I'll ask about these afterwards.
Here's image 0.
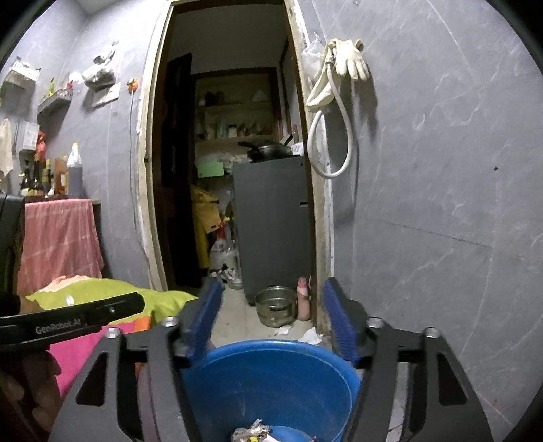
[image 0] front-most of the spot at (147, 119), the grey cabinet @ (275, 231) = the spot at (147, 119)
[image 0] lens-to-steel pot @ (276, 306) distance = 97.9 centimetres
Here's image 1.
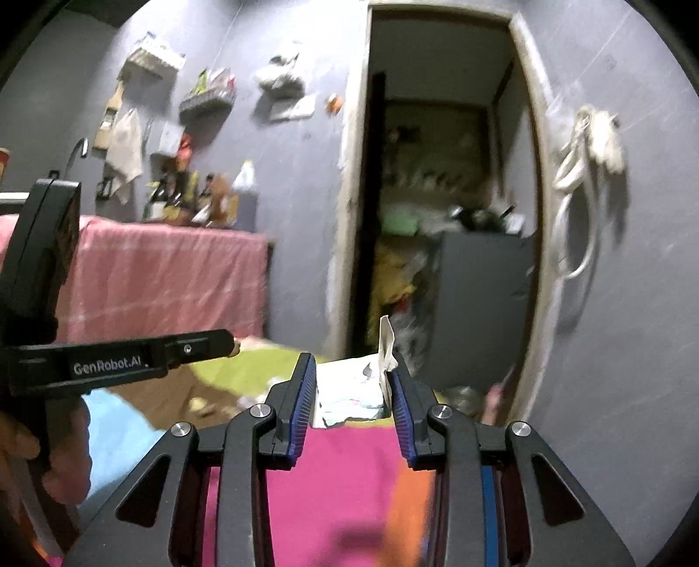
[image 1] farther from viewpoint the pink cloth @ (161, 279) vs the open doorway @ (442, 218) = the open doorway
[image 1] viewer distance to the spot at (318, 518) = 15.8 centimetres
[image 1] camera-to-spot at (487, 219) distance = 121.0 centimetres
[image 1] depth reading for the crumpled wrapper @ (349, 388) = 11.4 centimetres
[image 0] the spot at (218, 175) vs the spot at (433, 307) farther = the spot at (218, 175)
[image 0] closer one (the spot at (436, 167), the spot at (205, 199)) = the spot at (436, 167)
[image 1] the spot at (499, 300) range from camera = 106.1 centimetres
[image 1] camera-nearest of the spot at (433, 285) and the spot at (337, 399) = the spot at (337, 399)
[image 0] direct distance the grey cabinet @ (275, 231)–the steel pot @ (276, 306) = 40.5 centimetres
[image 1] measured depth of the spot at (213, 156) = 89.8 centimetres
